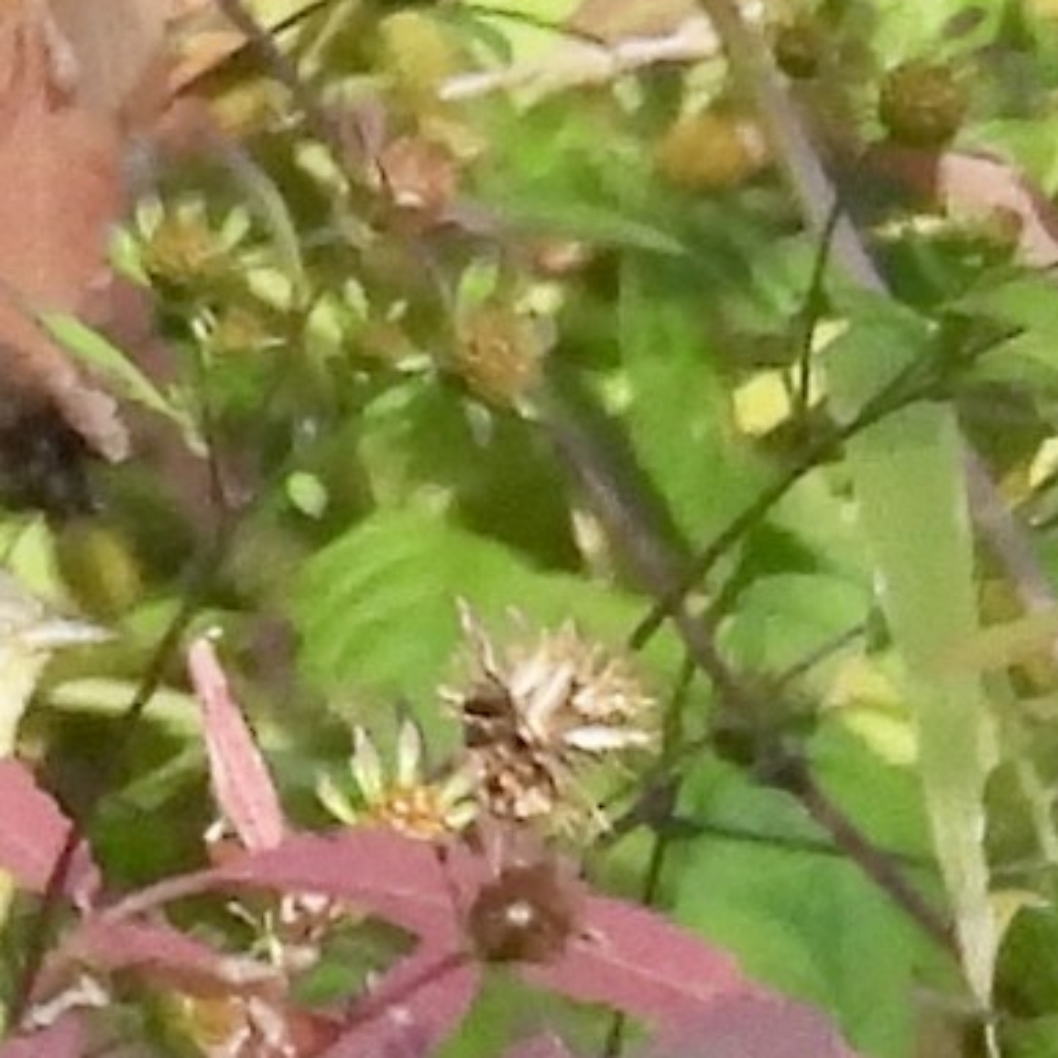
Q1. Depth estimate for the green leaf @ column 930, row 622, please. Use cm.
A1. roughly 69.8 cm

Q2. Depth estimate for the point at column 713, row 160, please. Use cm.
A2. roughly 94.5 cm

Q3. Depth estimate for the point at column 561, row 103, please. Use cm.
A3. roughly 96.4 cm

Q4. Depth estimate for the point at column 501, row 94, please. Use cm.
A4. roughly 96.6 cm

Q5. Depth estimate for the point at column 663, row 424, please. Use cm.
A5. roughly 89.8 cm

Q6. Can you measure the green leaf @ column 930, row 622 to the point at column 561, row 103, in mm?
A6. roughly 291 mm

